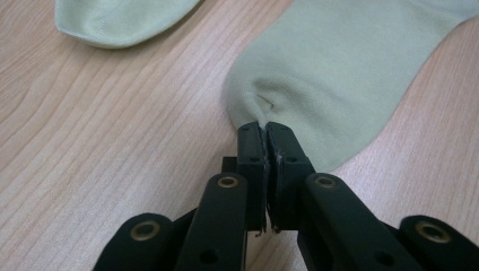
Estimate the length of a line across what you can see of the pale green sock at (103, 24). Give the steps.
Real size ≈ 6.2 cm
Endpoints: (55, 24), (173, 24)
Size in pixels = 173 - 55 = 118 px
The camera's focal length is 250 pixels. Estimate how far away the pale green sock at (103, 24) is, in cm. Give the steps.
Distance = focal length × real size / size in pixels = 250 × 6.2 / 118 = 13.1 cm
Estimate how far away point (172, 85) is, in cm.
12.7
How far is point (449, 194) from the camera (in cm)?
10.9
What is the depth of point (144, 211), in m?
0.107
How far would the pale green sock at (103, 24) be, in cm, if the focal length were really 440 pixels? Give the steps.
Distance = focal length × real size / size in pixels = 440 × 6.2 / 118 = 23.1 cm
